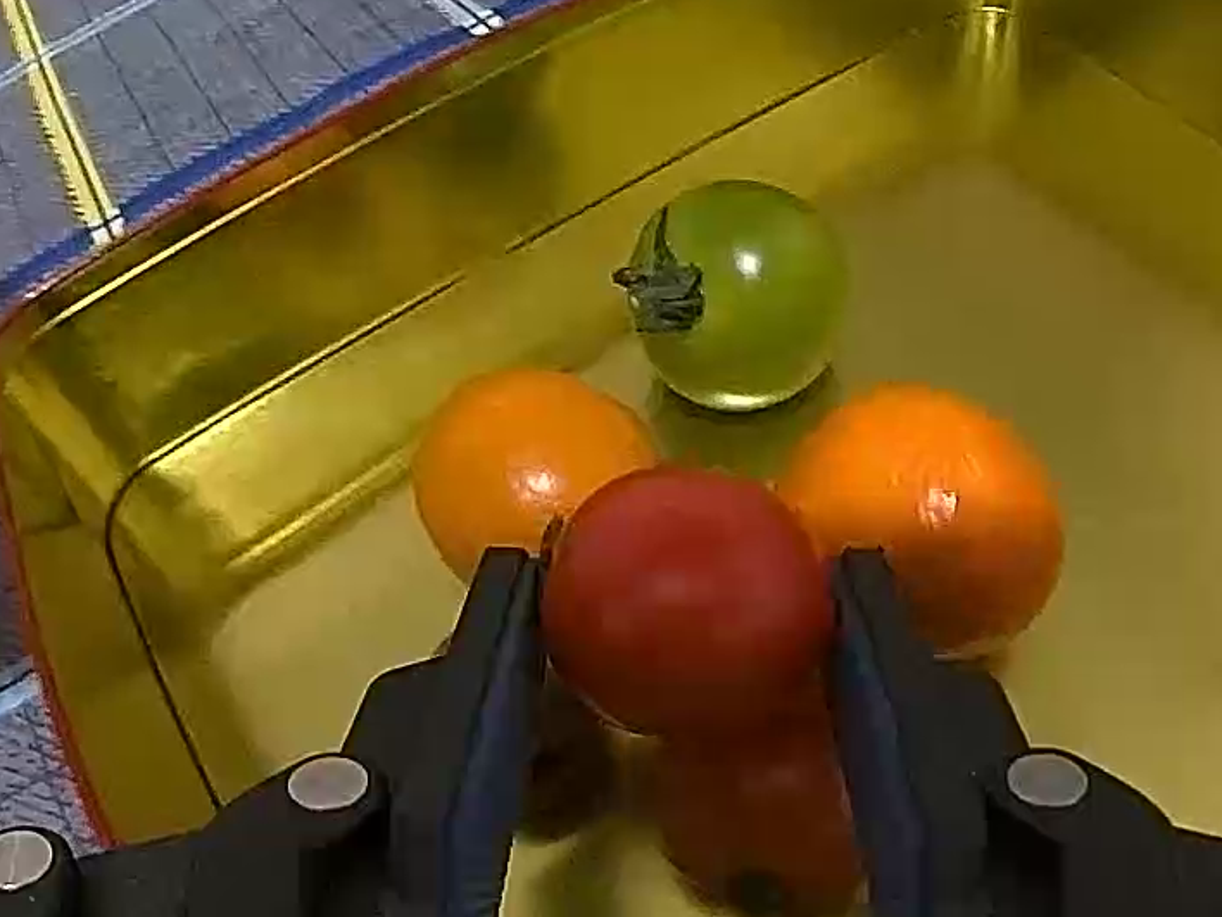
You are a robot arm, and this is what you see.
To reach the smooth orange fruit located at (910, 472) from the image centre, should the gripper move away from or towards the image's right edge? Format: JSON
Answer: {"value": "towards"}
Would it be a mistake to describe the tomato located at (689, 612) as being to the left of the smooth orange fruit located at (910, 472) in this photo? Format: JSON
Answer: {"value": "no"}
